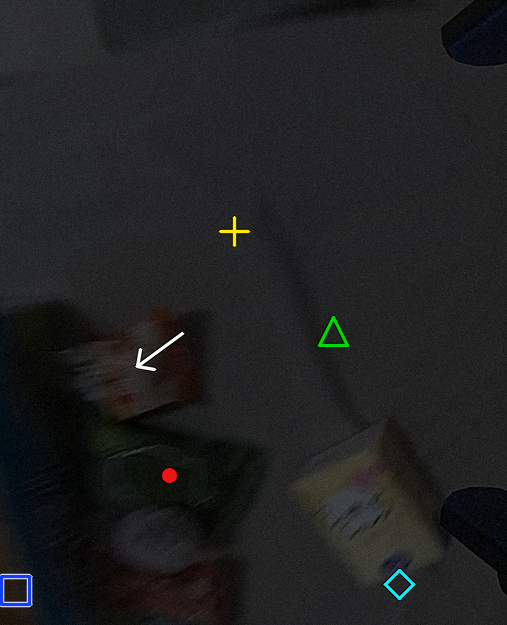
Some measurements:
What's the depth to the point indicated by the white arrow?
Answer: 0.291m or so.
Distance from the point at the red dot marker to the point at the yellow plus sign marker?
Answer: roughly 0.155m
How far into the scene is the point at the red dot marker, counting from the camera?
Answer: 0.305m from the camera.
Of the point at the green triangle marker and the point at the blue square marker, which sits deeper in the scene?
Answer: The point at the blue square marker is further away.
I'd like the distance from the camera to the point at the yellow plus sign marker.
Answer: 0.275m.
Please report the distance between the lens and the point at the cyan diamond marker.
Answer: Somewhere near 0.281m.
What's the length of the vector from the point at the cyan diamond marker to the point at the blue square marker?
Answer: They're about 0.322m apart.
